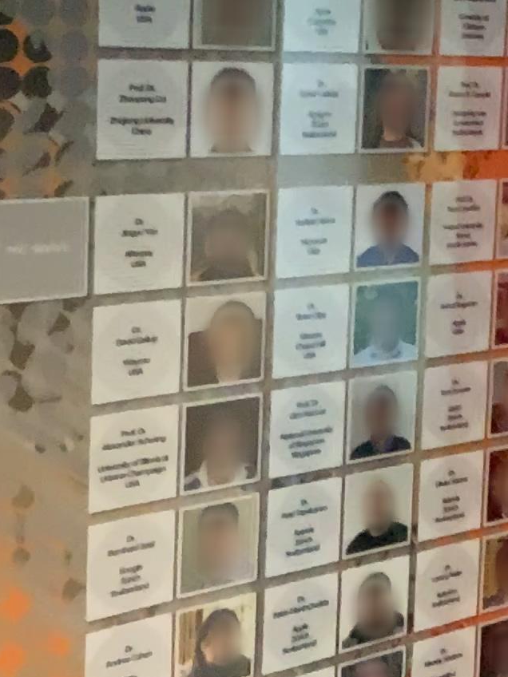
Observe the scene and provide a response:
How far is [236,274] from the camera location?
0.97 metres

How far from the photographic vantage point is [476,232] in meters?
1.09

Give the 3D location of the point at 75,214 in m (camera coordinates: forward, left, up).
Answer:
(0.89, 0.12, 0.09)

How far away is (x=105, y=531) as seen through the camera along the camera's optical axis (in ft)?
3.16

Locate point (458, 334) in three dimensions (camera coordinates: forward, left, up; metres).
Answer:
(1.10, -0.18, 0.00)

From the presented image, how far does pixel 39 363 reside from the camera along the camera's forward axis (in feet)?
2.97

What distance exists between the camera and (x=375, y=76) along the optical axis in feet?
3.28

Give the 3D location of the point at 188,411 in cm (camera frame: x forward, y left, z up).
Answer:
(98, 5, -5)

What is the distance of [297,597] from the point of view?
1.07 metres

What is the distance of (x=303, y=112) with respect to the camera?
97 cm

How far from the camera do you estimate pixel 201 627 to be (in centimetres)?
103

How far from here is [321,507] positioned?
1.06 m
